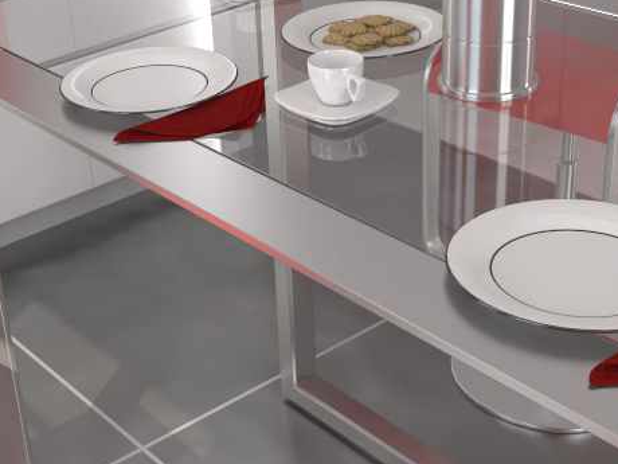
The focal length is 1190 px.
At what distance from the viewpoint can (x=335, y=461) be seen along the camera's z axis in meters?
2.36

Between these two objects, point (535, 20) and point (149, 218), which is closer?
point (535, 20)

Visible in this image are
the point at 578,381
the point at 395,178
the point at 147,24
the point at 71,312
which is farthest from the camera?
the point at 71,312

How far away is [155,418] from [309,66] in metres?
1.33

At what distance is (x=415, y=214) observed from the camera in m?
1.12

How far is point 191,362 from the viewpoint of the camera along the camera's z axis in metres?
2.66

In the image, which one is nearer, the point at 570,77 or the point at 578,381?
the point at 578,381

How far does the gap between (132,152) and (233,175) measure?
0.42 feet

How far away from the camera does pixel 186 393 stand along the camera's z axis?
8.40ft

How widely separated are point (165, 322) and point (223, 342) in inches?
6.6

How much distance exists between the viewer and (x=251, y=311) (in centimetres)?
284

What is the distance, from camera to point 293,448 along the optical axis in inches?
94.2

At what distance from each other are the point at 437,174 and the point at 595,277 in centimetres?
23

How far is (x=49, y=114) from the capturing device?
1370 mm

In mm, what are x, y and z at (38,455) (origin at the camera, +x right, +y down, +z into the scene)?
(-549, 454, 2386)

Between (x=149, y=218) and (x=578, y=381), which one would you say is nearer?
(x=578, y=381)

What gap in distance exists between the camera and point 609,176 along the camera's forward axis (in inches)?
46.4

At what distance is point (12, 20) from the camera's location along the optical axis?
168cm

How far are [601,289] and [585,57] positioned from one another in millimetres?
533

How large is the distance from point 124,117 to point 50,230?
1.94 metres

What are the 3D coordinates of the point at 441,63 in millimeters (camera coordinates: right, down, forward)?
(158, -203, 1457)

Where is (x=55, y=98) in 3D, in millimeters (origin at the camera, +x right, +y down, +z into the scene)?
(-305, -161, 1413)

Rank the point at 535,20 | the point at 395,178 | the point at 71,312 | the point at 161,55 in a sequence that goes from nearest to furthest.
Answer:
1. the point at 395,178
2. the point at 535,20
3. the point at 161,55
4. the point at 71,312
